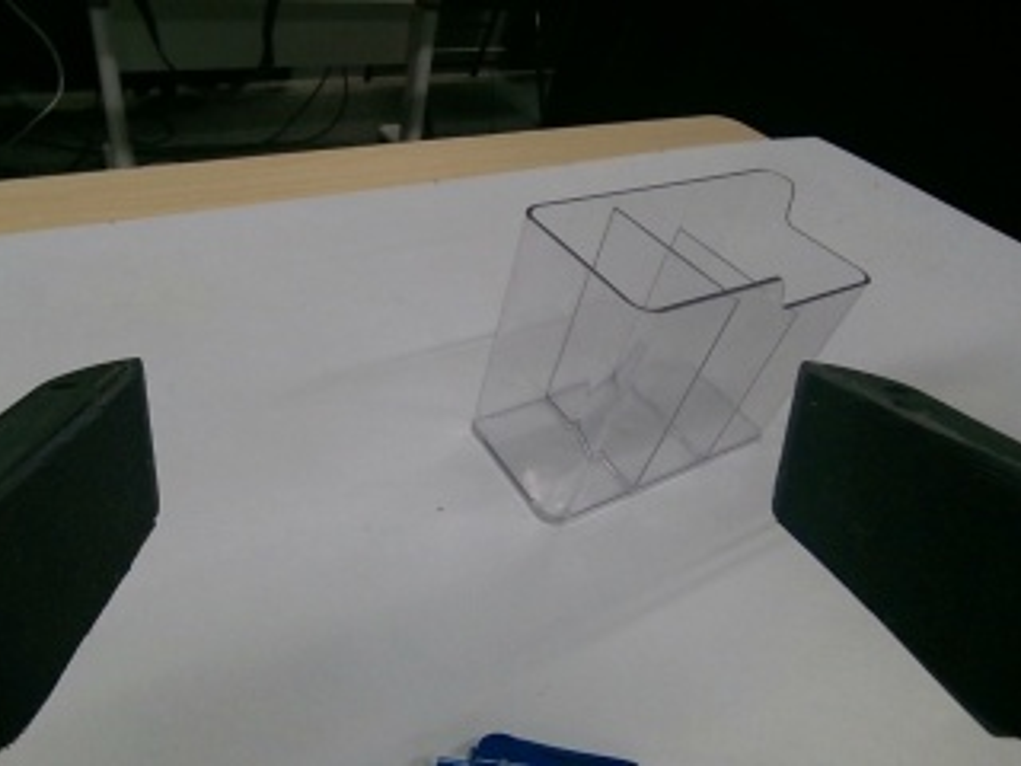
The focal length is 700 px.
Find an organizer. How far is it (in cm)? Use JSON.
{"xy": [630, 314], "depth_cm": 19.7}
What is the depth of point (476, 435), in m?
0.29
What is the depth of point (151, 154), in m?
1.69
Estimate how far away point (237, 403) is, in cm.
28.7
